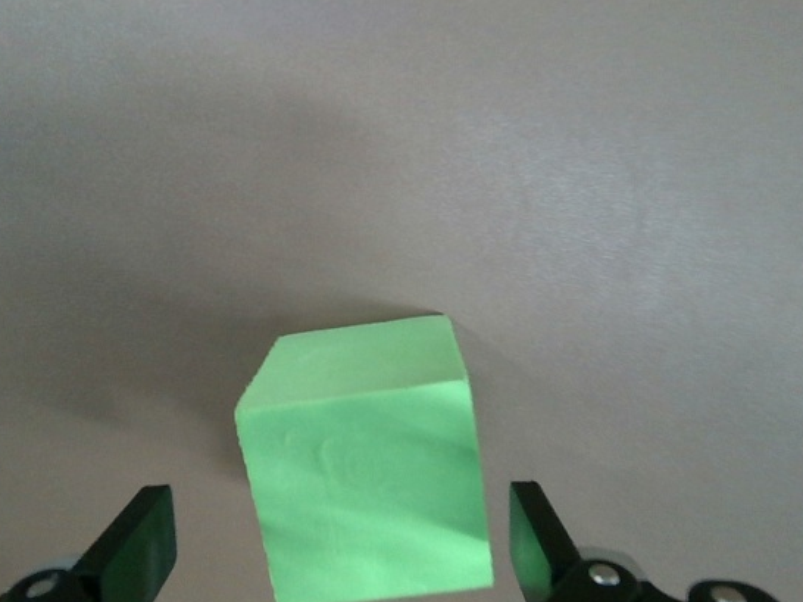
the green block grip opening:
0.055 meters
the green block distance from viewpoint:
0.136 meters
